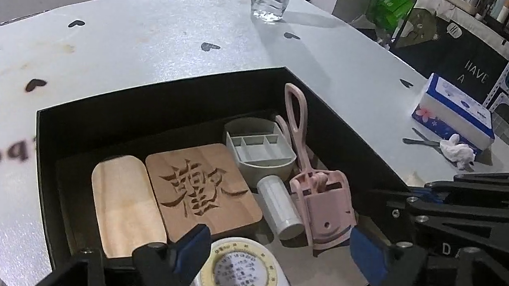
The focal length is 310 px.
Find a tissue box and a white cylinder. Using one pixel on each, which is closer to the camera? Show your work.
Tissue box: at (445, 109), depth ≈ 35.7 cm
White cylinder: at (280, 212), depth ≈ 20.0 cm
Depths: 20.0 < 35.7
Closer: white cylinder
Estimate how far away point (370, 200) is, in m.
0.199
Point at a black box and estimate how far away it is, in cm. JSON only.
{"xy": [144, 121], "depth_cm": 20.1}
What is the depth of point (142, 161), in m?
0.201
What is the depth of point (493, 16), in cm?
107.8
